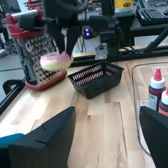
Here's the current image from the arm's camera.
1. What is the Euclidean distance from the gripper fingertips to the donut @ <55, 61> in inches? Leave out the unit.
9.3
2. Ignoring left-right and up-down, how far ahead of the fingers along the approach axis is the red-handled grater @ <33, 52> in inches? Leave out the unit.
15.6
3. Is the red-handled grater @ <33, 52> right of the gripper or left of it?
left
